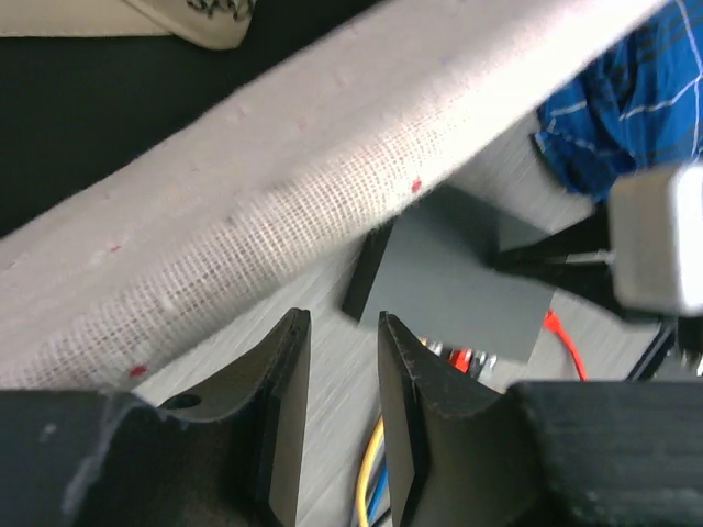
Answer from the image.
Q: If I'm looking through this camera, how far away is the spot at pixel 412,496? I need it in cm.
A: ~7.2 centimetres
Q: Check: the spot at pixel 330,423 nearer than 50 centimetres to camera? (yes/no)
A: yes
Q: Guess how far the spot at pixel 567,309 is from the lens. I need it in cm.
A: ~38.1 centimetres
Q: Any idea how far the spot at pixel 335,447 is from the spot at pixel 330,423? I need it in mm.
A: ~20 millimetres
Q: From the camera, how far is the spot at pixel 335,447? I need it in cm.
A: ~29.7 centimetres
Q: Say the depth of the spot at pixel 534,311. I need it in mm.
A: ~321 millimetres
